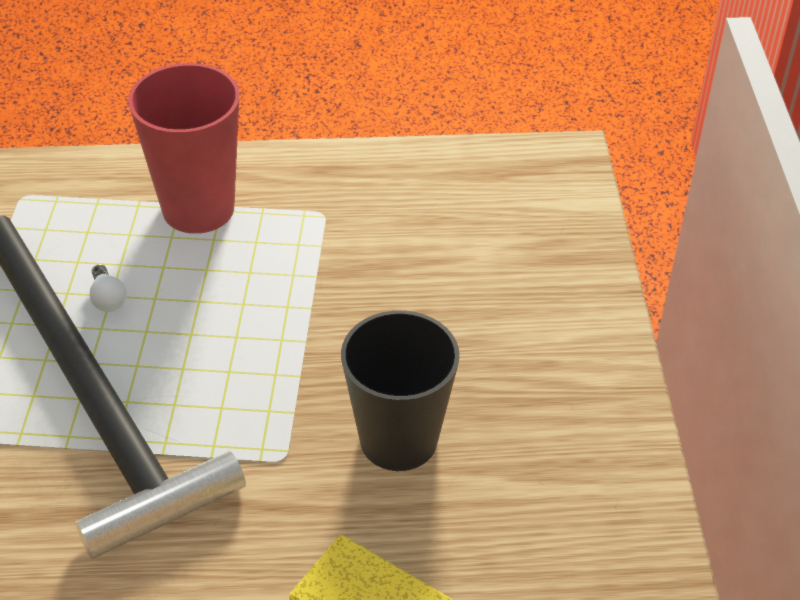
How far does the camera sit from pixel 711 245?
120.9 cm

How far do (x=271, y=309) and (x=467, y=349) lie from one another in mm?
152

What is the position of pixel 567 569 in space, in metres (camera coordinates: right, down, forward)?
(0.108, 0.175, 0.899)

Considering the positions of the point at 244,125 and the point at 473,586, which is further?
the point at 244,125

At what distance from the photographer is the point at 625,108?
2.656 metres

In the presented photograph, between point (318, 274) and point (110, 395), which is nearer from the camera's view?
point (110, 395)

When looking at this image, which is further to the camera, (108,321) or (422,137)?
(422,137)

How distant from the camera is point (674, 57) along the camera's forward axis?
2769 mm

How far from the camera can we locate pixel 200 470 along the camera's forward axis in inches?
36.03

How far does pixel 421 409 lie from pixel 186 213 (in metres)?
0.301

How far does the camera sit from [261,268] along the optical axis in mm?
1082

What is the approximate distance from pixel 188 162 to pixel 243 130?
1.578m

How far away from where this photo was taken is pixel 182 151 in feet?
3.387

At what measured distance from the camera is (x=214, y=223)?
3.625ft

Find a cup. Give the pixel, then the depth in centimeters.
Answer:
[399, 369], 95.9 centimeters

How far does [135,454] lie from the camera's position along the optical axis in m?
0.925

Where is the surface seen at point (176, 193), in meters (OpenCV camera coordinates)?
(-0.173, -0.082, 1.071)

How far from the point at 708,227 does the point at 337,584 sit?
53.2cm

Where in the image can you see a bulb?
(106,290)
